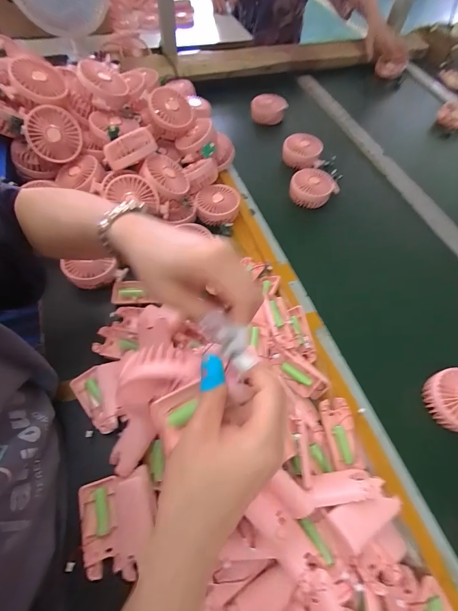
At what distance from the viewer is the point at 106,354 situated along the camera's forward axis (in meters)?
0.444

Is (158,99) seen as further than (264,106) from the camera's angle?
No

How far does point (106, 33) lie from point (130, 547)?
125.0cm

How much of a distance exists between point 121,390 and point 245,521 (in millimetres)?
210

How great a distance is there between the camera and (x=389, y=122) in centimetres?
96.3

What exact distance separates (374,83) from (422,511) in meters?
1.159

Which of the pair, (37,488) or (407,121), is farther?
(407,121)

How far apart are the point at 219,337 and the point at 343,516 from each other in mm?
276

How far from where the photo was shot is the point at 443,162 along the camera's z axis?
887 mm

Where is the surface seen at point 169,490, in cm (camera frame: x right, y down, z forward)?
(-3.7, 11.4, 18.6)

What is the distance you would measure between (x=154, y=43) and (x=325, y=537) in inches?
47.90

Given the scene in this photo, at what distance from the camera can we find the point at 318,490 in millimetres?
366

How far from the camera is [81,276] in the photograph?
502 mm

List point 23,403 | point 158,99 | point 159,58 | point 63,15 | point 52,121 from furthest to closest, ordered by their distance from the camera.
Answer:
point 159,58 > point 63,15 > point 158,99 > point 52,121 > point 23,403

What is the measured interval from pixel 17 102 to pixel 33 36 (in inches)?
19.92

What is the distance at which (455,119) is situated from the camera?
83.9 cm

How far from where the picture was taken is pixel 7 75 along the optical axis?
51.5 centimetres

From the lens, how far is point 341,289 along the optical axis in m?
0.749

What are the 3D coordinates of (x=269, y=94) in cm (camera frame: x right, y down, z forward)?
(10.9, -56.4, 80.7)

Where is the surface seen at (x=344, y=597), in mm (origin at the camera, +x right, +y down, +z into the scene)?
(118, 296, 307)

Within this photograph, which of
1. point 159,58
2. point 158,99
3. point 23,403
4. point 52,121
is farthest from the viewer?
point 159,58

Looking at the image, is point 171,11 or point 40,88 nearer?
point 40,88

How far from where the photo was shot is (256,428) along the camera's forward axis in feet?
0.633
